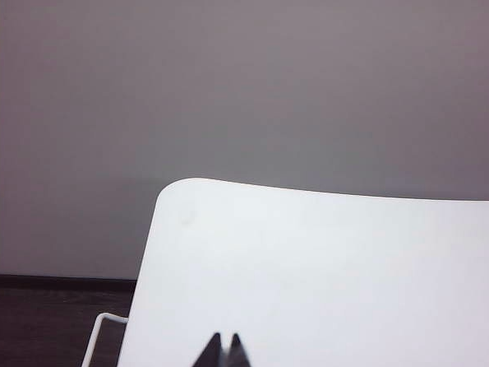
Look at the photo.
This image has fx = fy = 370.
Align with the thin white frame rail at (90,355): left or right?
Confirmed: left.
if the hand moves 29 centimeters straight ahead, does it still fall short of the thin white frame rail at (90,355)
nope
